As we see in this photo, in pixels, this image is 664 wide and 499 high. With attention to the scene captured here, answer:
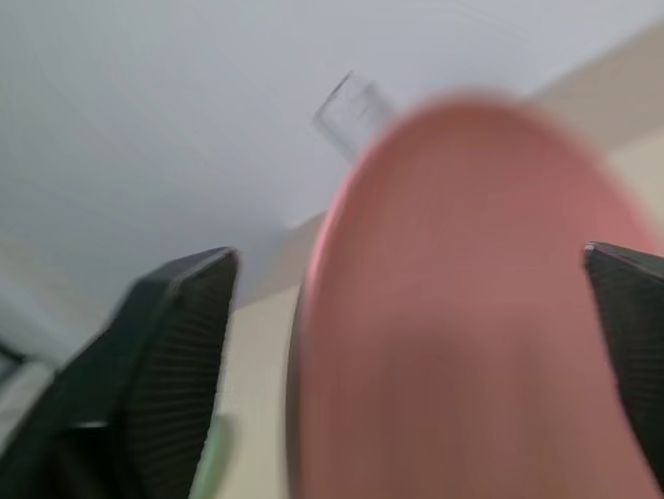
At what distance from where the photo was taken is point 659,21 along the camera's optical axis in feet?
1.596

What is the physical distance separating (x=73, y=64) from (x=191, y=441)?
3.186 feet

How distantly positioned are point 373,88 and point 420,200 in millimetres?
624

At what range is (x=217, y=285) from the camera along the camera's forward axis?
9.0 cm

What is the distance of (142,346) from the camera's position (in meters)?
0.066

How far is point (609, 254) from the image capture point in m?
0.090

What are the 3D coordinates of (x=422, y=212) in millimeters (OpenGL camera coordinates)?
(22, 9, -130)

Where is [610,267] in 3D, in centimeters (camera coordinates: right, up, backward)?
(4.8, -0.3, -8.9)

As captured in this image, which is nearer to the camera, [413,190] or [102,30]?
[413,190]

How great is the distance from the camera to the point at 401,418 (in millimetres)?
97

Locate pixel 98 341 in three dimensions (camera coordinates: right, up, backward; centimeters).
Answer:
(-2.9, -1.1, -6.8)

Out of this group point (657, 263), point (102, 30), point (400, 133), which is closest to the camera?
point (657, 263)

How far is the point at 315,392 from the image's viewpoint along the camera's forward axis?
91 millimetres

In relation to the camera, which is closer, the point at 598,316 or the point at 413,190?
the point at 598,316

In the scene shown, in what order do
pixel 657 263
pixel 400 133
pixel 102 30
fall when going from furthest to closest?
pixel 102 30, pixel 400 133, pixel 657 263

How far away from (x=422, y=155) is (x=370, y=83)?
24.11 inches

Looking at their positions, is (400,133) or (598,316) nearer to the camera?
(598,316)

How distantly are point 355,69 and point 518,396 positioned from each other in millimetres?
666

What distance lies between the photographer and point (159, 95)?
87.2 cm

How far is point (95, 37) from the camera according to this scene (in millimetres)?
843

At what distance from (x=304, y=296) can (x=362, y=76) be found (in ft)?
2.165

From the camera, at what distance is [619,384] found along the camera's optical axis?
0.285 feet
